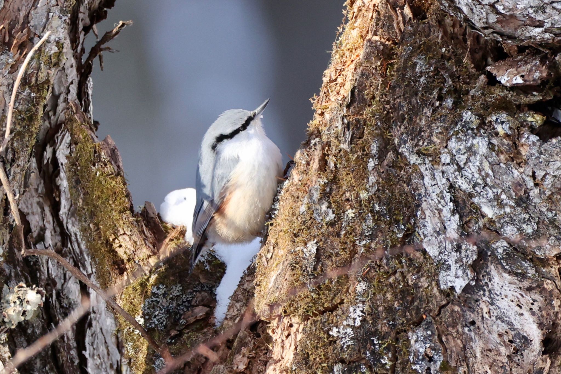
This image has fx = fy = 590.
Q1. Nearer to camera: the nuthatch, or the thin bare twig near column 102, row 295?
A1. thin bare twig

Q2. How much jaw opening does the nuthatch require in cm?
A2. 5.6

